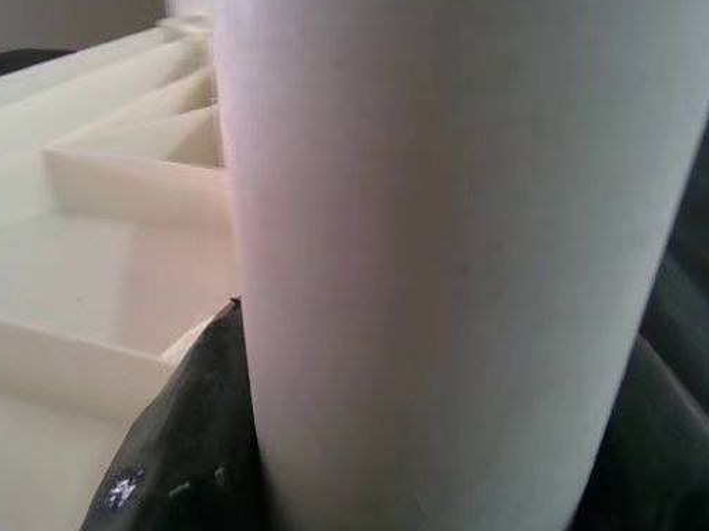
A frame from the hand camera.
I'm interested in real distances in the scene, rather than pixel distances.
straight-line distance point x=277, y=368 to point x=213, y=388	12 millimeters.
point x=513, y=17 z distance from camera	43 millimeters.
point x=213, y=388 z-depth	63 millimeters.
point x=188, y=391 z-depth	64 millimeters.
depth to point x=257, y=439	62 millimeters.
